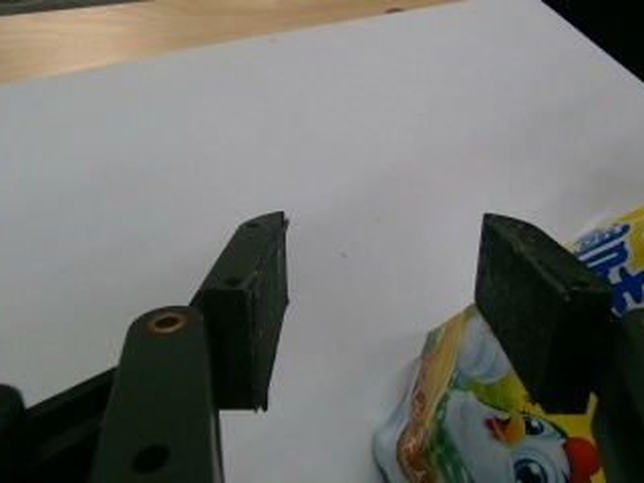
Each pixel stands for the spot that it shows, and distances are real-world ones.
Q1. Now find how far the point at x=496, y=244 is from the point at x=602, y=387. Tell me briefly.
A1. It's about 36mm.

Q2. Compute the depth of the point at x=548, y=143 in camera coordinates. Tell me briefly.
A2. I'd estimate 383mm.

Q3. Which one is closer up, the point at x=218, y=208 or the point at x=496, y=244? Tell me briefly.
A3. Pretty sure it's the point at x=496, y=244.

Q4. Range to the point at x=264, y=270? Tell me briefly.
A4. The point at x=264, y=270 sits about 88mm away.

